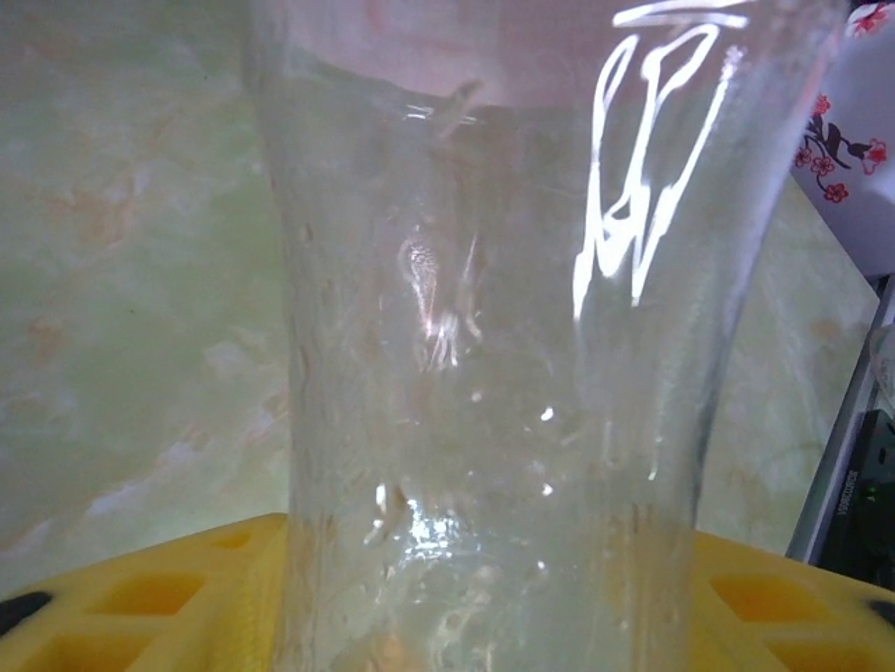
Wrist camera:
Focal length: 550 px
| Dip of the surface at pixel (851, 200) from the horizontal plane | 88 deg |
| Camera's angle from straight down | 36 deg |
